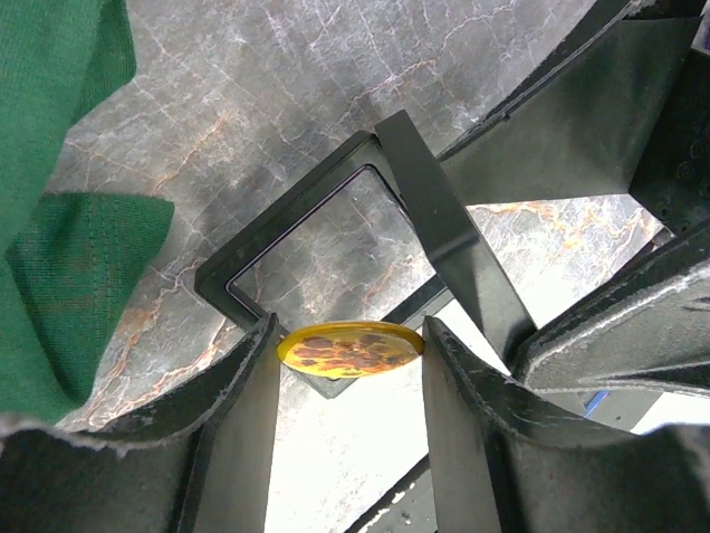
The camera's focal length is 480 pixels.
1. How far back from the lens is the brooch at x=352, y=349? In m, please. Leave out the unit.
0.131
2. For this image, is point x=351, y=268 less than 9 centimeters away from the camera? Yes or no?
No
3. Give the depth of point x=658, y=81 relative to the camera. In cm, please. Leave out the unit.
14.4
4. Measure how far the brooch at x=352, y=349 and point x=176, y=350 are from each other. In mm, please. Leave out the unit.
62
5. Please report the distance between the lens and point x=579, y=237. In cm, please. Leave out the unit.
25.0
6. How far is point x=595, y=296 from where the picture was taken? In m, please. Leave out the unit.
0.095
